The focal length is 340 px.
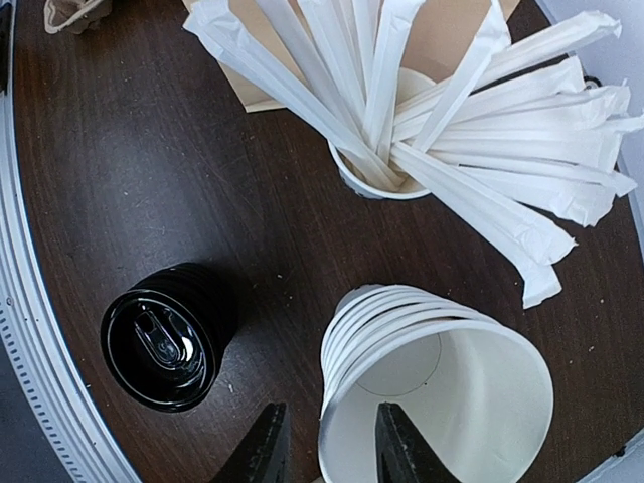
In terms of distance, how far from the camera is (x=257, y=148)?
310 mm

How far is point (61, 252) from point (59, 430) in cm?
24.0

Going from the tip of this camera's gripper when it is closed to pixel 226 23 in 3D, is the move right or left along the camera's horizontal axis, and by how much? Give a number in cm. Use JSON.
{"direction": "left", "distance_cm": 3.8}

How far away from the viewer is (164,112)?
1.013 ft

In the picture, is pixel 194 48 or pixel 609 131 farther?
pixel 194 48

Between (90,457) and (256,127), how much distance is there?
455mm

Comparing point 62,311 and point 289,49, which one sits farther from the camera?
point 62,311

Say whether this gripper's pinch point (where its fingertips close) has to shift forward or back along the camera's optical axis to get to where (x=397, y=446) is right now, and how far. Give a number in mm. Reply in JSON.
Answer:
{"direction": "back", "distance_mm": 21}

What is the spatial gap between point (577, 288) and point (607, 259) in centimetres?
6.3

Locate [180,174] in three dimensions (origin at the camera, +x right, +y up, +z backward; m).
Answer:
(-0.143, 0.063, -0.309)

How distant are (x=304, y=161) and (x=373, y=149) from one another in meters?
0.11

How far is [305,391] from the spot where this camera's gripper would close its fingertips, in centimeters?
23.7

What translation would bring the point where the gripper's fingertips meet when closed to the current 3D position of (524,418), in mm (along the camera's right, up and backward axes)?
(76, -16, -14)

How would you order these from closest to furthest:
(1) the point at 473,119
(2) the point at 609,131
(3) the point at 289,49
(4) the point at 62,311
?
(2) the point at 609,131
(3) the point at 289,49
(1) the point at 473,119
(4) the point at 62,311

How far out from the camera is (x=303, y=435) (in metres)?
0.31

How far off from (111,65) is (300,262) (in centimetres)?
31.9

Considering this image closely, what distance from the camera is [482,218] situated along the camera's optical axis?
0.455 ft

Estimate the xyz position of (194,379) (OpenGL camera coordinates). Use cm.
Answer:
(-9.0, -9.5, -20.6)

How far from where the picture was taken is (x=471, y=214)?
0.484 feet

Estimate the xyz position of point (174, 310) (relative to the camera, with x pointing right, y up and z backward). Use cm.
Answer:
(-9.6, -4.5, -19.8)

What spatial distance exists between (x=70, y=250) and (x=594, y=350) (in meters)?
0.63

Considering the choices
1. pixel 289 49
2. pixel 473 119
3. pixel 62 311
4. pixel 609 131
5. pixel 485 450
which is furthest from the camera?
pixel 62 311

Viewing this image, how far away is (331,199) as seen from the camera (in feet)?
1.02

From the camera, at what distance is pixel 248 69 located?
12.8 cm

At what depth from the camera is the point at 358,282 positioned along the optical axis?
0.31m

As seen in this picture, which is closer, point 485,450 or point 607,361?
point 485,450

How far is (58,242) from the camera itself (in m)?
0.31
